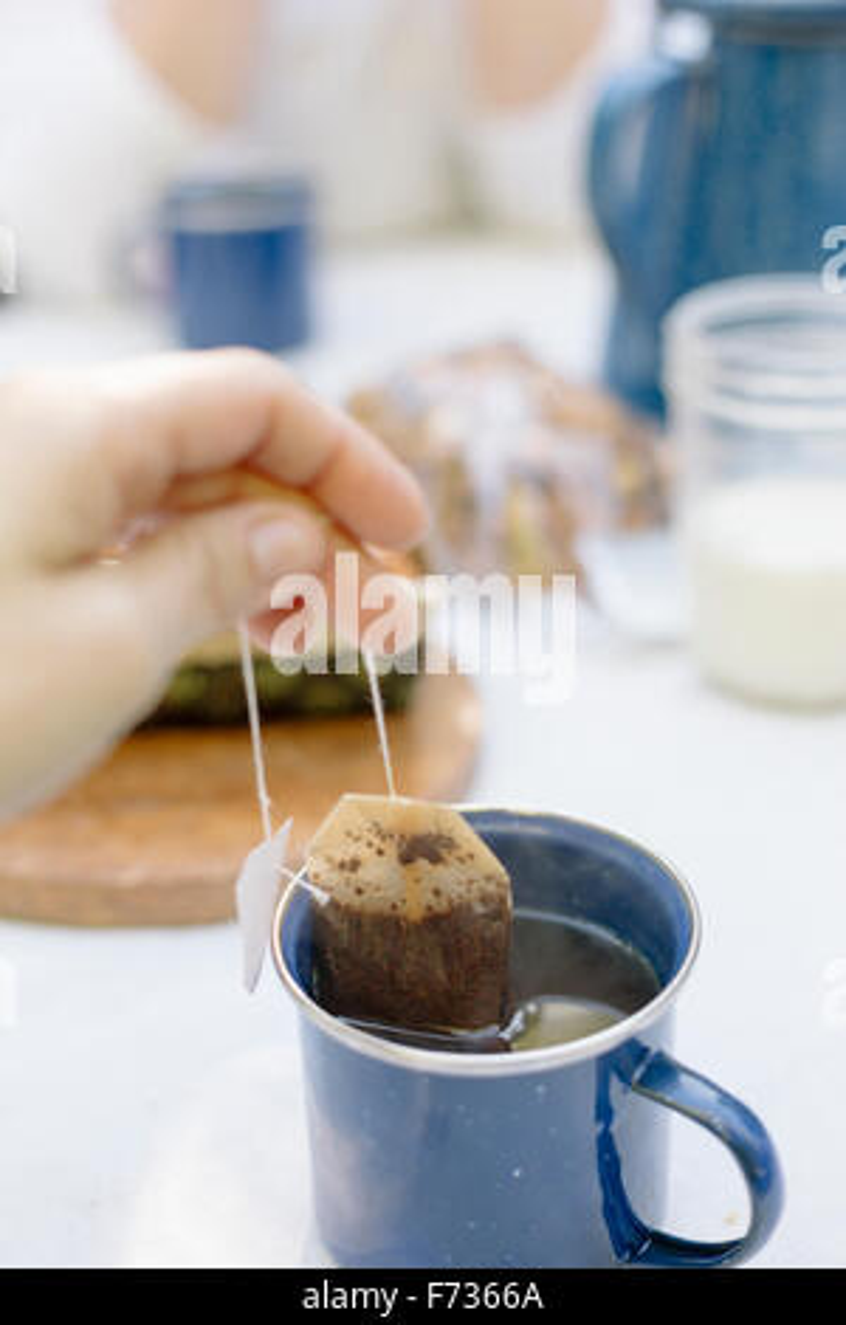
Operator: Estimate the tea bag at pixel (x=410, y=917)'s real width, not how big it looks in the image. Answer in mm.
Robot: 41
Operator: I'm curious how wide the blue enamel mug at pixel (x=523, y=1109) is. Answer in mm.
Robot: 93
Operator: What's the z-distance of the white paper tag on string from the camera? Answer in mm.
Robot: 453
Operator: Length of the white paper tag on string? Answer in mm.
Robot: 34
